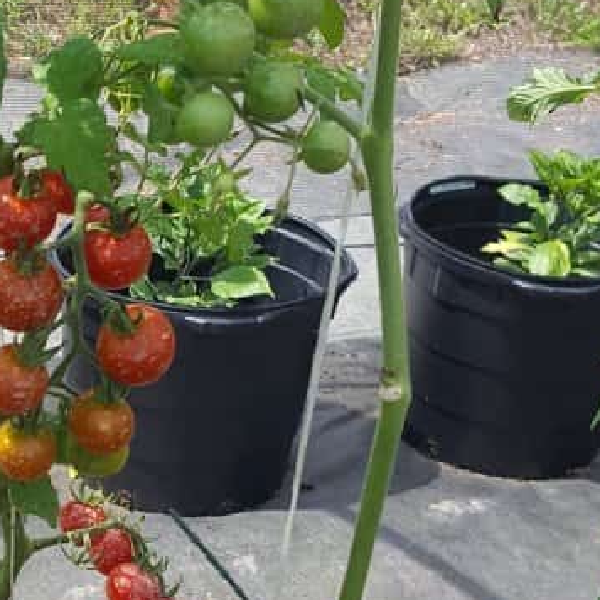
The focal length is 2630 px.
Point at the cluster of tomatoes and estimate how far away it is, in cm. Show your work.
Pixel: (34, 317)
Edges: (49, 172), (75, 467)
Apparent span = √((75 - 49)² + (467 - 172)²) = 296 px
Actual span ≈ 15.3 cm
Distance = focal length · actual span / apparent span = 2630 · 15.3 / 296 = 135.9 cm
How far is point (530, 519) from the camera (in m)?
2.773
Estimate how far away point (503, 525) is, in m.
2.760
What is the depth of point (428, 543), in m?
2.708
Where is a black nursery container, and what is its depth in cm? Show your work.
Pixel: (230, 385)
Edges: (152, 511), (322, 233)
Apparent span = √((322 - 152)² + (511 - 233)²) = 326 px
Actual span ≈ 33.7 cm
Distance = focal length · actual span / apparent span = 2630 · 33.7 / 326 = 271.9 cm
